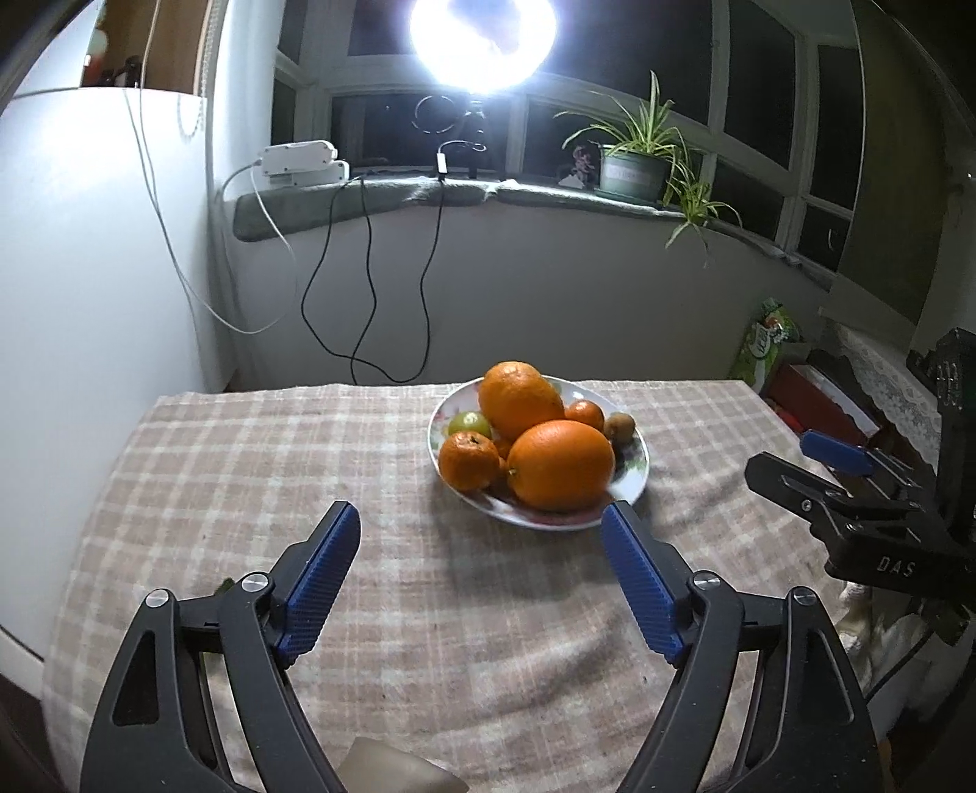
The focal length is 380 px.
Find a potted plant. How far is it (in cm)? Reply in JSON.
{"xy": [642, 158], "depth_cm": 55.5}
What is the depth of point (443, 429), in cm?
29.8
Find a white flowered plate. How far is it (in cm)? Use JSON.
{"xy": [632, 472], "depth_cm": 27.5}
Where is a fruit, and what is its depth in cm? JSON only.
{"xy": [560, 463], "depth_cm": 23.3}
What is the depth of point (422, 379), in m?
0.717
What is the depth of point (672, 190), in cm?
51.0
